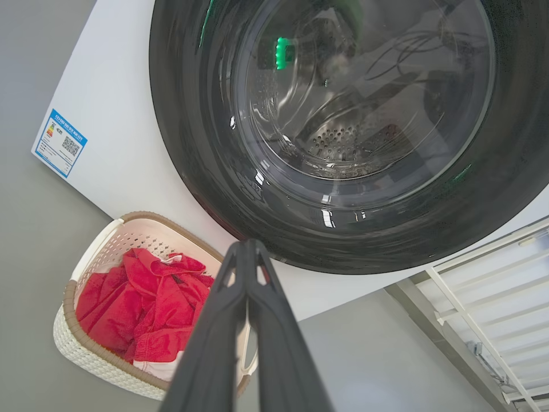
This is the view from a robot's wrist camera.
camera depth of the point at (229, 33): 28.4cm
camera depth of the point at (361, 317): 101.4cm
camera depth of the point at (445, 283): 137.6cm
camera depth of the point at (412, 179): 36.2cm
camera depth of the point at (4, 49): 46.3cm
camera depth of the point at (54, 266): 38.3cm
